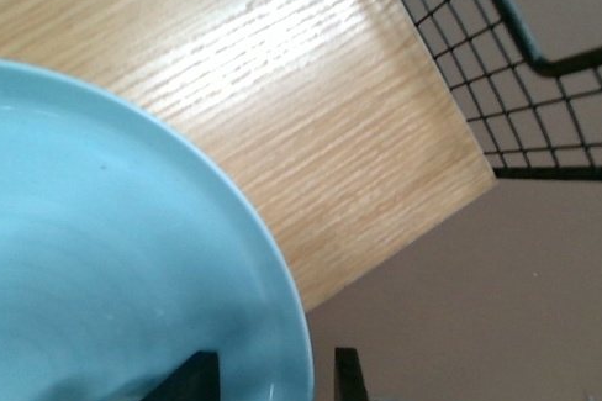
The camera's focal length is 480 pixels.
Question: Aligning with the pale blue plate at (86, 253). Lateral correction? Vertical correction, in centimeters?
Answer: left: 5.3cm, up: 4.8cm

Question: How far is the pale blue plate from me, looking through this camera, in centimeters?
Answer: 13.7cm

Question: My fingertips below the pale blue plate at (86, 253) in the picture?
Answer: yes

